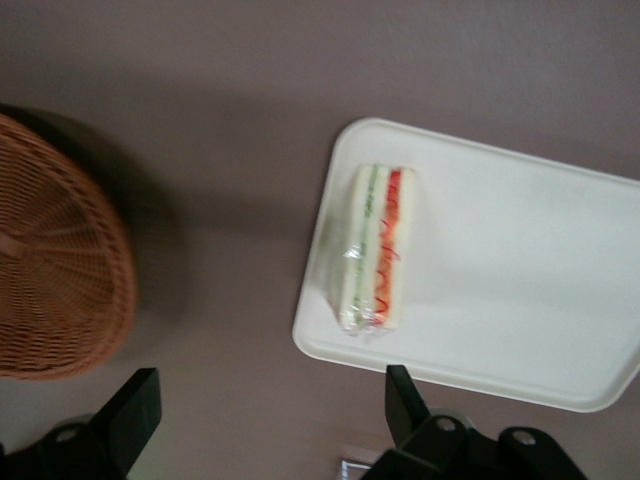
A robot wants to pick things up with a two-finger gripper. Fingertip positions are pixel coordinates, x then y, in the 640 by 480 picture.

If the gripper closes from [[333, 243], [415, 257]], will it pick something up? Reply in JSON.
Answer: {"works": true}

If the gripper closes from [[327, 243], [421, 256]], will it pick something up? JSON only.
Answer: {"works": true}

